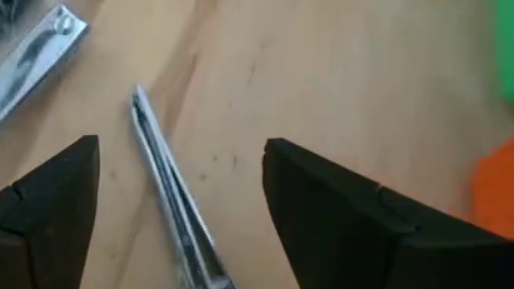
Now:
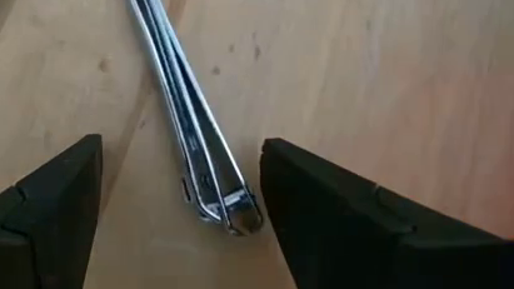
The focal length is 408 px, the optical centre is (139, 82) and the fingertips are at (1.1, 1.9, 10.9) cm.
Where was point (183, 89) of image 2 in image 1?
[176, 193]
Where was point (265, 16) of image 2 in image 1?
[241, 132]
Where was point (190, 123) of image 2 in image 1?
[182, 221]
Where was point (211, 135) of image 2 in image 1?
[200, 234]
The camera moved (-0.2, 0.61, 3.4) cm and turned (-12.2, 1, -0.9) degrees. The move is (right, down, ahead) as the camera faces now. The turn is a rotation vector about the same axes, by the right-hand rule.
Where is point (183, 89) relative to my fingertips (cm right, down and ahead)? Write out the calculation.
Same point in image 1: (176, 193)
Lens distortion: small
Corrected for the turn = (176, 193) rotated by (12.2, -1, 0.9) degrees = (167, 104)
Shift in x = 167 - 183 = -16 px
Pixels from centre = 167 - 139 = 28 px
Depth = (focal length * move right - pixels from centre * move ahead) / shift = (408 * (-0.2) - 28 * 3.4) / (-16) = (-81.6 - 95.2) / (-16) = -176.8 / (-16) = 11.1 cm
Right of the camera = (x - centre x) * depth / focal length = (183 - 139) * 11.1 / 408 = 1.2 cm
Down from the camera = (y - centre y) * depth / focal length = (89 - 82) * 11.1 / 408 = 0.2 cm
From the fingertips = (right, down, depth) - fingertips = (1.2, 0.2, 11.1) - (1.1, 1.9, 10.9) = (0.1, -1.7, 0.2) cm
Is that point where the fingertips would close? maybe
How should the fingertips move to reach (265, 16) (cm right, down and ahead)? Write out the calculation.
Same point in image 1: (241, 132)
Lens distortion: small
Corrected for the turn = (241, 132) rotated by (12.2, -1, 0.9) degrees = (233, 46)
Shift in x = 233 - 265 = -32 px
Pixels from centre = 233 - 139 = 94 px
Depth = (focal length * move right - pixels from centre * move ahead) / shift = (408 * (-0.2) - 94 * 3.4) / (-32) = (-81.6 - 319.6) / (-32) = -401.2 / (-32) = 12.5 cm
Right of the camera = (x - centre x) * depth / focal length = (265 - 139) * 12.5 / 408 = 3.9 cm
Down from the camera = (y - centre y) * depth / focal length = (16 - 82) * 12.5 / 408 = -2.0 cm
From the fingertips = (right, down, depth) - fingertips = (3.9, -2.0, 12.5) - (1.1, 1.9, 10.9) = (2.8, -3.9, 1.6) cm
Is that point where the fingertips would close? no
